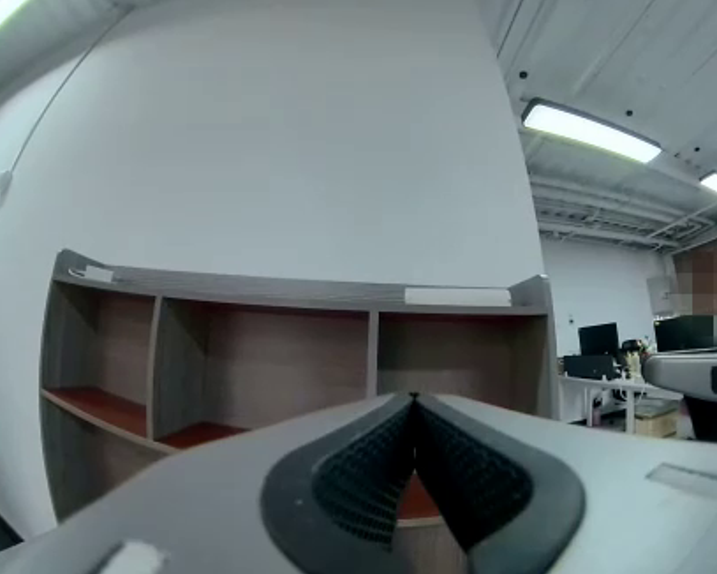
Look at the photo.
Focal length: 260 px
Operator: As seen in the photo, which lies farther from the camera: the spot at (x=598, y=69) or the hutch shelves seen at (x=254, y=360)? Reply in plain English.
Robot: Seen from the camera, of the spot at (x=598, y=69) and the hutch shelves seen at (x=254, y=360) the further one is the spot at (x=598, y=69).
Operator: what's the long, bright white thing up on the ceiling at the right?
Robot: a ceiling light fixture
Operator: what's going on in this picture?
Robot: a gripper with dark ribbed fingers is pointed at a mostly empty grey wooden shelf unit with reddish shelf surfaces, with a desk and monitor in the background on the right.
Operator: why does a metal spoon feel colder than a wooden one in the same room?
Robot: metal conducts heat away from your hand faster than wood does, so it feels colder even at the same temperature.
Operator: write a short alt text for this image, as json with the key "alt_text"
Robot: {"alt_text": "wrist camera view of a dark gripper in front of an empty wooden shelf unit against a white wall, with an office area off to the right"}
